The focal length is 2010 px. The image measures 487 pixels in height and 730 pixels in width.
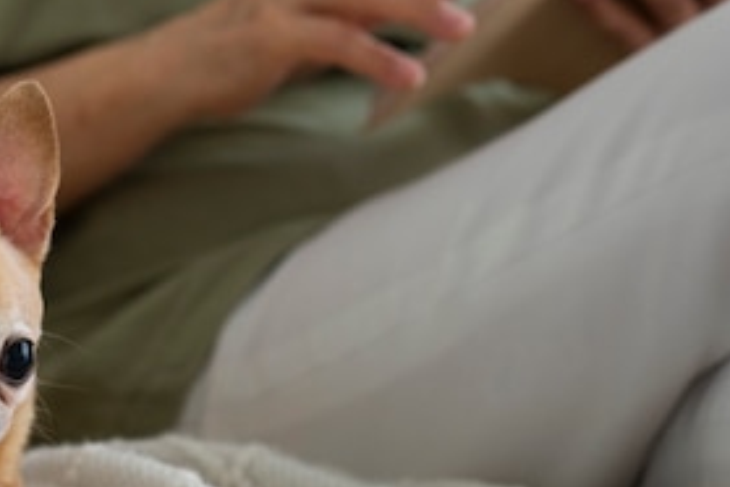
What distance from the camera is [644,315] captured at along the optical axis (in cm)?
94

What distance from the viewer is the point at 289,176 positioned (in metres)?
1.18

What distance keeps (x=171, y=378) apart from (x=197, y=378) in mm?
15

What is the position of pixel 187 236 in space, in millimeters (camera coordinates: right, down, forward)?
(-104, -4, 1175)

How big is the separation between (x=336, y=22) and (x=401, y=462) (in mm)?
230

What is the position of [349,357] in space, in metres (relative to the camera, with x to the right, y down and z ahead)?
(-0.01, 0.06, 1.02)

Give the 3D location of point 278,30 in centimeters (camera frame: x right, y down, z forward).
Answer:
(-5, -11, 105)

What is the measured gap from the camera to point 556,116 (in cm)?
101

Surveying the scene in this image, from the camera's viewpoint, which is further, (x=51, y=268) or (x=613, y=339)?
(x=51, y=268)

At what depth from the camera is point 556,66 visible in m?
1.20

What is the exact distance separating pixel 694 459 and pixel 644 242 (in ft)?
0.36

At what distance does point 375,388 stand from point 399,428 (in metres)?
0.02

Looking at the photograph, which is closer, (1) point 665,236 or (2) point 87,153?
(1) point 665,236

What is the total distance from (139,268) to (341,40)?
8.3 inches

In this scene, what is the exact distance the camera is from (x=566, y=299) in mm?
952

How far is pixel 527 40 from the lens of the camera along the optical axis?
3.79 feet

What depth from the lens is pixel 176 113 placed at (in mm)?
1090

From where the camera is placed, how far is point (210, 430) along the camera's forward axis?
1065mm

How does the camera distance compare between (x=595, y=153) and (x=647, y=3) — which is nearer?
(x=595, y=153)

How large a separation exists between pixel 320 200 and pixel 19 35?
211 mm

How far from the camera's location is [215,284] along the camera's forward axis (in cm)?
111
